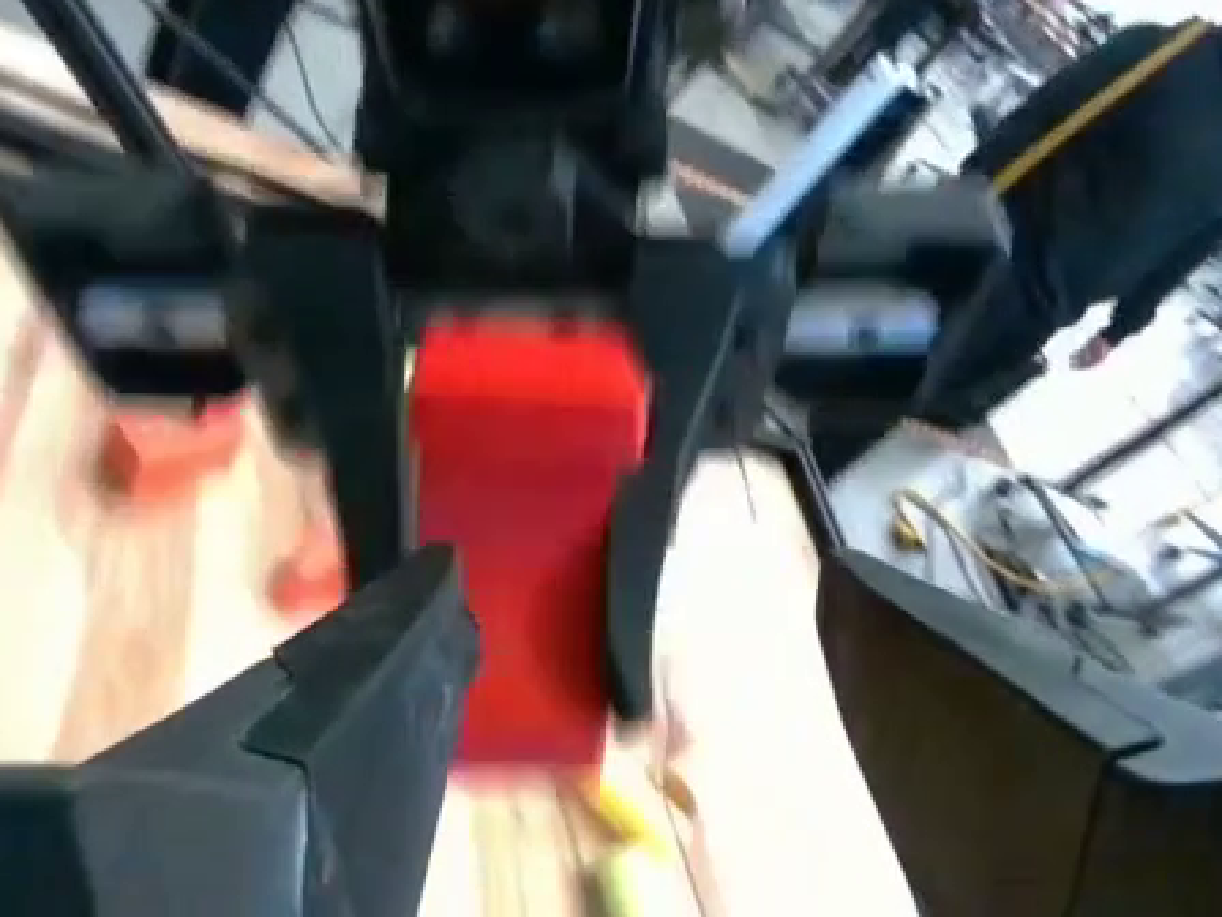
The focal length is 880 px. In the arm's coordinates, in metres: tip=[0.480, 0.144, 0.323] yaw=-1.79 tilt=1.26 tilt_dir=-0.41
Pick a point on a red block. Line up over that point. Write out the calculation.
Red block: pixel (530, 388)
Where the gripper would land: (522, 708)
Gap right in the picture: about -0.022 m
Gap up in the picture: about 0.016 m
Picture right, in the arm's axes = (cos(yaw), sin(yaw)) = (cos(-1.79), sin(-1.79)) = (-0.217, -0.976)
Picture up, in the arm's axes = (-sin(yaw), cos(yaw)) = (0.976, -0.217)
Move = gap right * picture right + gap up * picture up = -0.022 * (-0.217, -0.976) + 0.016 * (0.976, -0.217) = (0.020, 0.018) m
New position = tip + move = (0.480, 0.144) + (0.020, 0.018) = (0.500, 0.162) m
Distance to move = sqrt(0.020^2 + 0.018^2) = 0.027 m
Lined up to begin with (within 0.02 m)? 0.027 >= 0.02, so no
